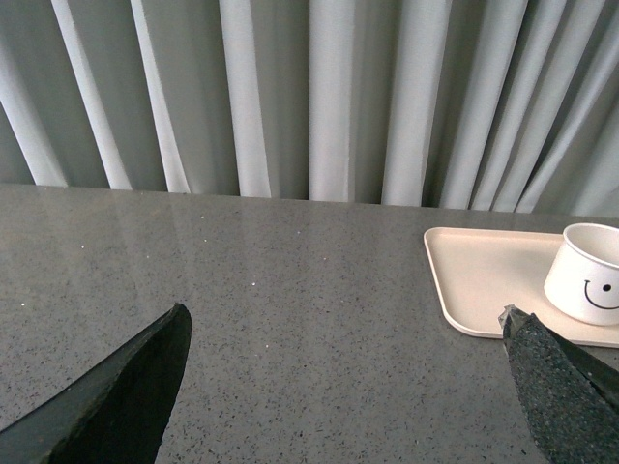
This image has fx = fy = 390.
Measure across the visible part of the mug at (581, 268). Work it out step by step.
True size ≈ 10.9 cm
Edges: (581, 223), (581, 320)
Apparent size = 320 − 223 = 97 px
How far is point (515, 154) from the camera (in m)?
0.62
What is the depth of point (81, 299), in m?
0.47
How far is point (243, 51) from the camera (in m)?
0.56
